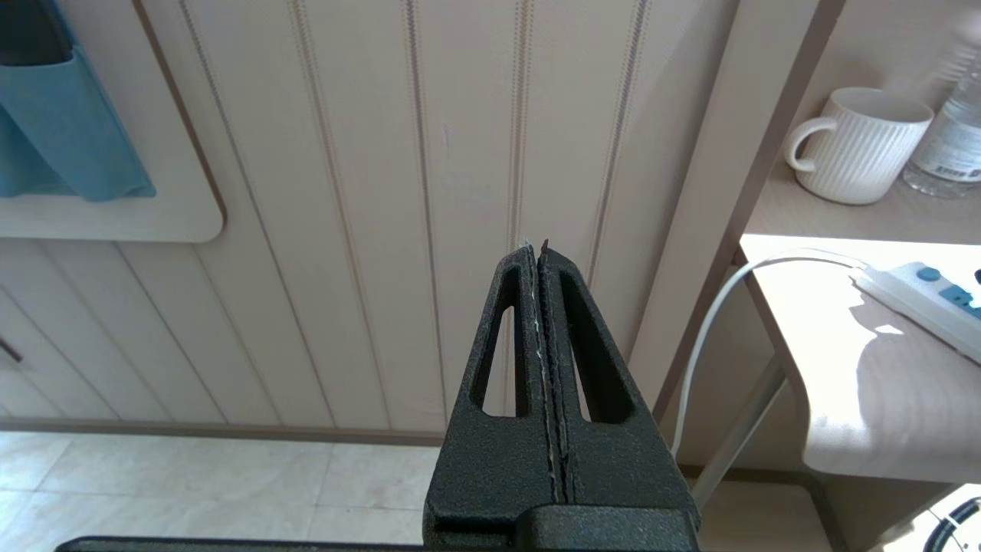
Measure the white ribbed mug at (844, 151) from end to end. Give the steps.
Real size ~ 13.5 cm
Edges: (818, 195), (882, 90)
Size in pixels = sqrt((882 - 818)**2 + (195 - 90)**2) = 123 px
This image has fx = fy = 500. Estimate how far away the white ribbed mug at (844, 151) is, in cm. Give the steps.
Distance = focal length * real size / size in pixels = 500 * 13.5 / 123 = 54.9 cm
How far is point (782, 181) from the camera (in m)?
0.58
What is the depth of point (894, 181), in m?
0.58
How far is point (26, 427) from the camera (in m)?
1.07
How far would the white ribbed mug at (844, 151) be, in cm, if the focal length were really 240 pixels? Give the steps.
Distance = focal length * real size / size in pixels = 240 * 13.5 / 123 = 26.3 cm
